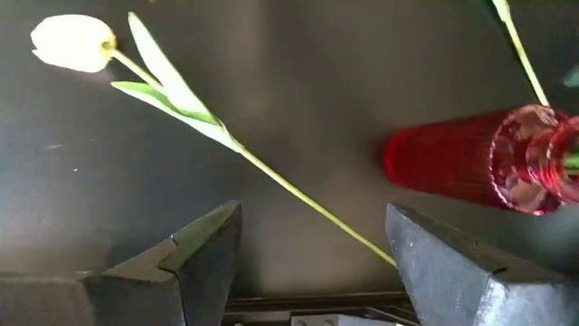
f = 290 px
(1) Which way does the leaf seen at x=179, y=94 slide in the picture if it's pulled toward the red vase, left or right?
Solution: Right
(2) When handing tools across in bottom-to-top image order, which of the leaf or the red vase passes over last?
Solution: The leaf
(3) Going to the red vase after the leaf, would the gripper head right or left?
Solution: Right
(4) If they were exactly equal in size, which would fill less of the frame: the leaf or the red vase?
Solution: The leaf
